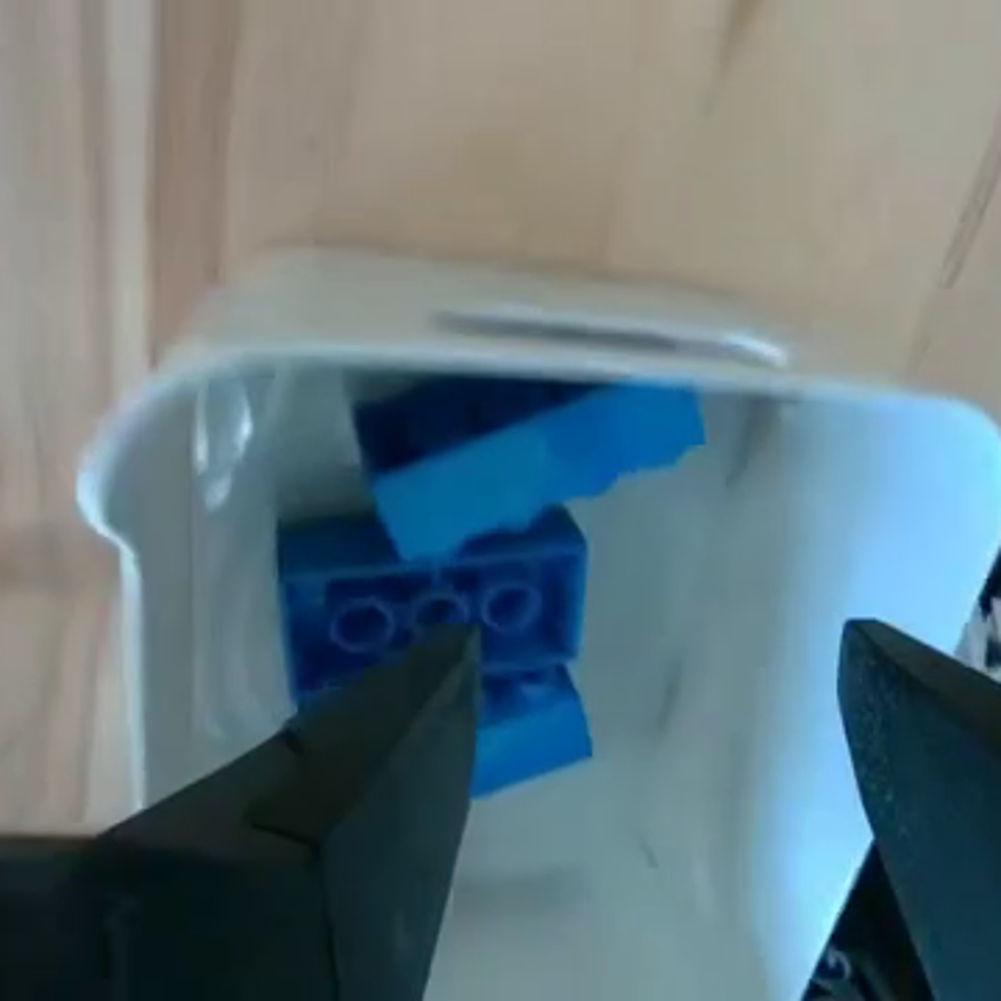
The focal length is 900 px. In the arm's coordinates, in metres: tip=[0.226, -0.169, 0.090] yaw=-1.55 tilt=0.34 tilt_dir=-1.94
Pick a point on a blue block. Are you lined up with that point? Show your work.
Blue block: at (368, 599)
Spot straight below the gripper: (527, 442)
Gap right in the picture ≈ -0.033 m
Gap up in the picture ≈ -0.034 m
Picture right, in the arm's axes = (cos(yaw), sin(yaw)) = (cos(-1.55), sin(-1.55)) = (0.021, -1.000)
Picture up, in the arm's axes = (-sin(yaw), cos(yaw)) = (1.000, 0.021)
Move = gap right × picture right + gap up × picture up = -0.033 × (0.021, -1.000) + (-0.034) × (1.000, 0.021) = (-0.035, 0.032) m
Target = tip + move = (0.226, -0.169) + (-0.035, 0.032) = (0.191, -0.137) m
Distance to move = √((-0.035)² + 0.032²) = 0.047 m
Lined up (within 0.02 m)? 0.047 ≥ 0.02, so no
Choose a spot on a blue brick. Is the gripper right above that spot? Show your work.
Blue brick: at (535, 738)
Spot straight below the gripper: (527, 442)
Gap right in the picture ≈ 0.002 m
Gap up in the picture ≈ -0.086 m
Picture right, in the arm's axes = (cos(yaw), sin(yaw)) = (cos(-1.55), sin(-1.55)) = (0.021, -1.000)
Picture up, in the arm's axes = (-sin(yaw), cos(yaw)) = (1.000, 0.021)
Move = gap right × picture right + gap up × picture up = 0.002 × (0.021, -1.000) + (-0.086) × (1.000, 0.021) = (-0.086, -0.004) m
Target = tip + move = (0.226, -0.169) + (-0.086, -0.004) = (0.140, -0.173) m
Distance to move = √((-0.086)² + (-0.004)²) = 0.086 m
Lined up (within 0.02 m)? 0.086 ≥ 0.02, so no
